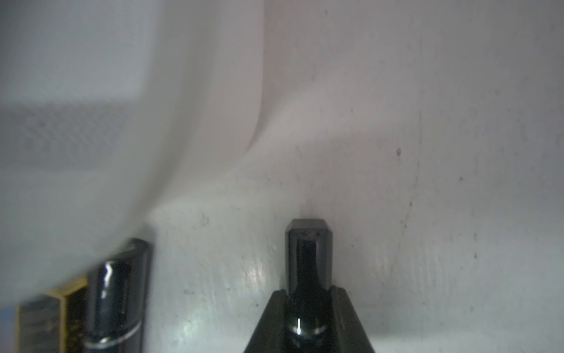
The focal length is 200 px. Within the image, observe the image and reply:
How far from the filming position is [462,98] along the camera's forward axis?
0.082 metres

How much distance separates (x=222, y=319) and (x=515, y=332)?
14.1cm

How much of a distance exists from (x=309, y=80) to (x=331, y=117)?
0.057 ft

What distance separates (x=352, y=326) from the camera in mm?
66

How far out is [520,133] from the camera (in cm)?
8.2

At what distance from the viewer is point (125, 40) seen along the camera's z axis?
8.3 centimetres

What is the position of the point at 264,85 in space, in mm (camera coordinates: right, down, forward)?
(-14, -40, 85)

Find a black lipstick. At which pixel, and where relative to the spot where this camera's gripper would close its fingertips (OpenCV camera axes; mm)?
(308, 254), offset (0, -25, -14)

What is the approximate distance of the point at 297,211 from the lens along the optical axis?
9.1 centimetres

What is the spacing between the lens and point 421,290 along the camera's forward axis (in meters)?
0.092

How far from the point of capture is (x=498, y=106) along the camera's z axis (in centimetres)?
8.2

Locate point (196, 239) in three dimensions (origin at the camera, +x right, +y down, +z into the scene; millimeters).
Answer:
(-49, 25, 95)

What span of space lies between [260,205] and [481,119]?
10.1 cm

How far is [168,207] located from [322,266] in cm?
7.6

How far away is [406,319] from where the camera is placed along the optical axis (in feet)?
0.308
